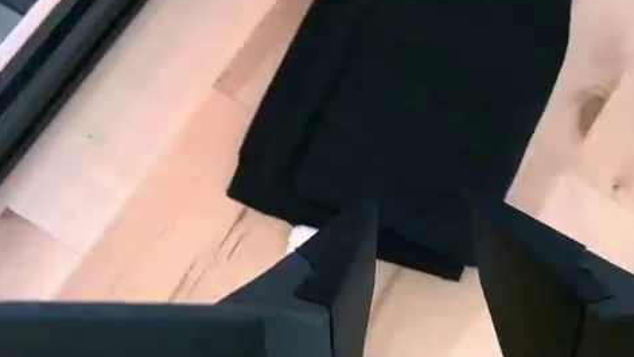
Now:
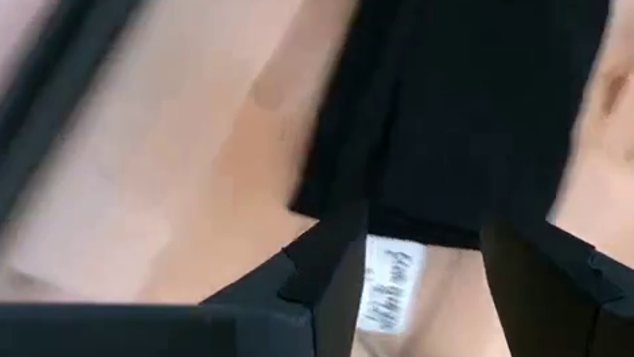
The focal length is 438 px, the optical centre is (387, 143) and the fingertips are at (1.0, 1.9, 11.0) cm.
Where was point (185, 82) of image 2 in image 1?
[163, 71]
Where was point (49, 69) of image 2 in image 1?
[49, 52]
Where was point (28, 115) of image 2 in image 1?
[26, 83]
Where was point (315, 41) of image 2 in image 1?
[275, 39]
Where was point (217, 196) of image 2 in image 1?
[171, 173]
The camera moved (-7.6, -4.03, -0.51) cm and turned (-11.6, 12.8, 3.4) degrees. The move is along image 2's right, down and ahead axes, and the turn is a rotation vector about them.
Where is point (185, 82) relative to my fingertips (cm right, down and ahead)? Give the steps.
Match in image 1: (163, 71)
Lens distortion: small
Corrected for the turn = (163, 71) rotated by (11.6, -12.8, -3.4) degrees = (-7, -25)
Disparity in x = -7 - 185 = -192 px
Pixels from centre = -7 - 387 = -394 px
Depth = (focal length × move right - pixels from centre × move ahead) / disparity = (438 × (-7.6) - (-394) × (-0.51)) / (-192) = (-3328.8 - 200.94) / (-192) = -3529.74 / (-192) = 18.4 cm
Right of the camera = (x - centre x) × depth / focal length = (185 - 387) × 18.4 / 438 = -8.5 cm
Down from the camera = (y - centre y) × depth / focal length = (82 - 143) × 18.4 / 438 = -2.6 cm
Offset = (right, down, depth) - fingertips = (-8.5, -2.6, 18.4) - (1.0, 1.9, 11.0) = (-9.5, -4.5, 7.4) cm
Between the fingers? no
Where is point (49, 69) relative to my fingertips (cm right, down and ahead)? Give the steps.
Match in image 1: (49, 52)
Lens distortion: small
Corrected for the turn = (49, 52) rotated by (11.6, -12.8, -3.4) degrees = (-190, -53)
Disparity in x = -190 - 49 = -239 px
Pixels from centre = -190 - 387 = -577 px
Depth = (focal length × move right - pixels from centre × move ahead) / disparity = (438 × (-7.6) - (-577) × (-0.51)) / (-239) = (-3328.8 - 294.27) / (-239) = -3623.07 / (-239) = 15.2 cm
Right of the camera ≈ -11.9 cm
Down from the camera ≈ -2.6 cm
Offset = (right, down, depth) - fingertips = (-11.9, -2.6, 15.2) - (1.0, 1.9, 11.0) = (-12.9, -4.5, 4.2) cm
Between the fingers? no
